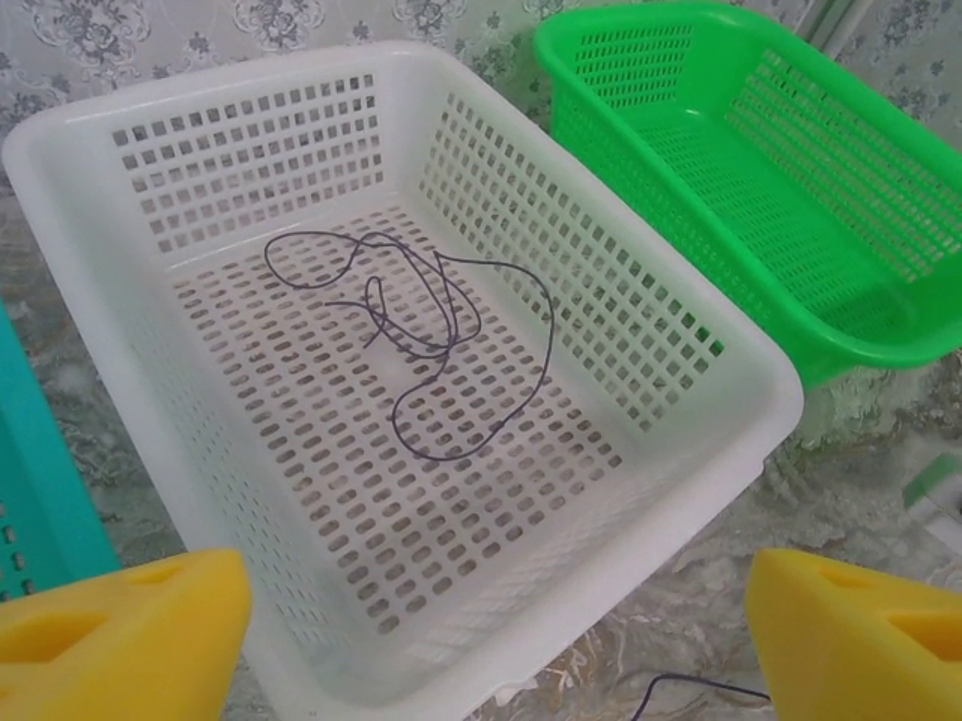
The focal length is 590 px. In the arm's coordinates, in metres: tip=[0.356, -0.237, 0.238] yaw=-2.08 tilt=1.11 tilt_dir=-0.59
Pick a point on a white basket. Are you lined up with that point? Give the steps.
White basket: pixel (418, 585)
Going straight down, the gripper lands at: (432, 695)
Error right in the picture ~ -0.003 m
Error up in the picture ~ 0.063 m
Picture right, in the arm's axes = (cos(yaw), sin(yaw)) = (cos(-2.08), sin(-2.08)) = (-0.487, -0.873)
Picture up, in the arm's axes = (-sin(yaw), cos(yaw)) = (0.873, -0.487)
Move = error right * picture right + error up * picture up = -0.003 * (-0.487, -0.873) + 0.063 * (0.873, -0.487) = (0.056, -0.028) m
New position = tip + move = (0.356, -0.237) + (0.056, -0.028) = (0.412, -0.265) m
Length of the move = sqrt(0.056**2 + (-0.028)**2) = 0.063 m
Lined up (within 0.02 m)? 0.063 >= 0.02, so no
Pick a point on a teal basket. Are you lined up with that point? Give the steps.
Teal basket: pixel (35, 549)
Going straight down, the gripper lands at: (432, 695)
Error right in the picture ~ -0.183 m
Error up in the picture ~ 0.066 m
Picture right, in the arm's axes = (cos(yaw), sin(yaw)) = (cos(-2.08), sin(-2.08)) = (-0.487, -0.873)
Picture up, in the arm's axes = (-sin(yaw), cos(yaw)) = (0.873, -0.487)
Move = error right * picture right + error up * picture up = -0.183 * (-0.487, -0.873) + 0.066 * (0.873, -0.487) = (0.147, 0.128) m
New position = tip + move = (0.356, -0.237) + (0.147, 0.128) = (0.503, -0.109) m
Length of the move = sqrt(0.147**2 + 0.128**2) = 0.195 m
Lined up (within 0.02 m)? 0.195 >= 0.02, so no
